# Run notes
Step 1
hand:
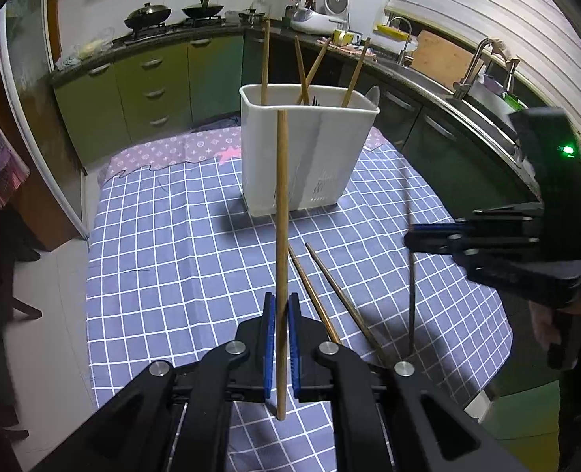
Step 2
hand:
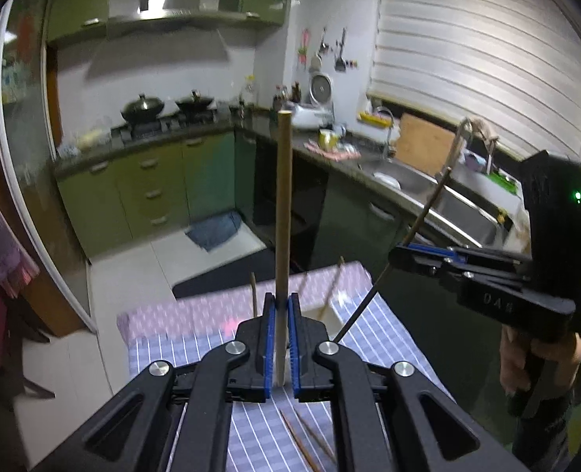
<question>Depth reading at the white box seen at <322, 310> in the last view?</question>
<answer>348 millimetres.</answer>
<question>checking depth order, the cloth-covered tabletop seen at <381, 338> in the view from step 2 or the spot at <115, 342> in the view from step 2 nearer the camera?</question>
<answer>The cloth-covered tabletop seen at <381, 338> in the view from step 2 sits closer.</answer>
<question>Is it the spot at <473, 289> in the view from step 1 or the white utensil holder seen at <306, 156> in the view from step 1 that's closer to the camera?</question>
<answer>The white utensil holder seen at <306, 156> in the view from step 1 is closest.</answer>
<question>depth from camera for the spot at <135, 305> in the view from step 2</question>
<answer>It's about 1216 millimetres away.</answer>
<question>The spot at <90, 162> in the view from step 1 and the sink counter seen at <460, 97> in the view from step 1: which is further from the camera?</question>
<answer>The spot at <90, 162> in the view from step 1 is the more distant one.</answer>
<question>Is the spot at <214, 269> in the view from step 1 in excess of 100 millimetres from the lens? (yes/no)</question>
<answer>yes</answer>
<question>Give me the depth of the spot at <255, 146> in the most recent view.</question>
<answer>Roughly 1450 millimetres from the viewpoint.</answer>
